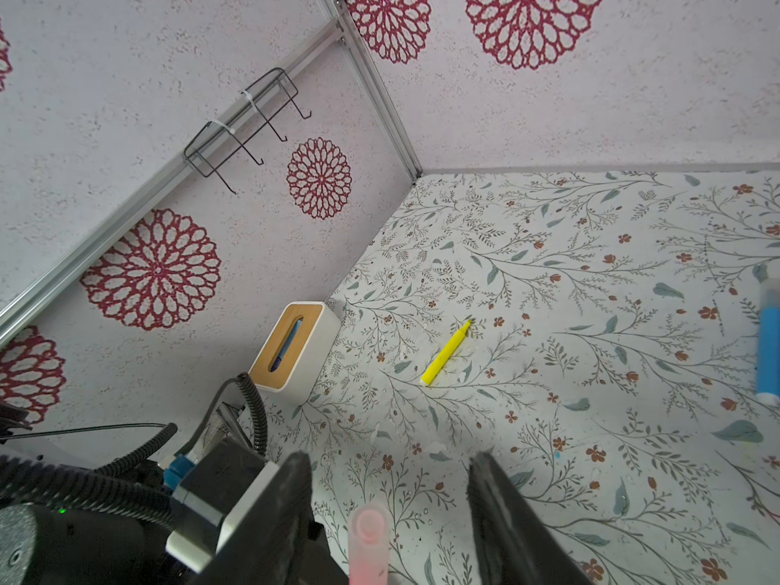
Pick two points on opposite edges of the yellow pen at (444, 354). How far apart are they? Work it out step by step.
True size ~ 11.7 cm
Opposite edges: (424, 382), (470, 320)
Apparent size = sqrt((470 - 424)**2 + (382 - 320)**2) = 77 px
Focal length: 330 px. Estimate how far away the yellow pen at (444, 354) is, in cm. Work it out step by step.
Depth = focal length * true size / apparent size = 330 * 11.7 / 77 = 50.1 cm
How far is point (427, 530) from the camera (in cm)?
38.2
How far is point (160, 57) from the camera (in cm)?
53.0
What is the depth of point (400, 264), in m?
0.69
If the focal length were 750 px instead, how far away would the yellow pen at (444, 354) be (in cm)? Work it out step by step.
Depth = focal length * true size / apparent size = 750 * 11.7 / 77 = 114.0 cm
